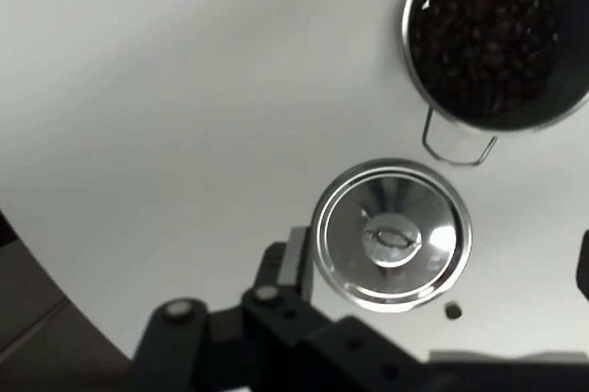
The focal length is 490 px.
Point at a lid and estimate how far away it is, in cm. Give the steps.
Location: (391, 217)
Endpoints: (325, 192), (456, 279)
Size in pixels = √((456 − 325)² + (279 − 192)²) = 157 px
Real size ≈ 10.3 cm
Distance = focal length × real size / size in pixels = 490 × 10.3 / 157 = 32.1 cm
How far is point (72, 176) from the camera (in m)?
0.31
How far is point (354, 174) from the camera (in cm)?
30.3
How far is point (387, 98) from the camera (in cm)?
29.6
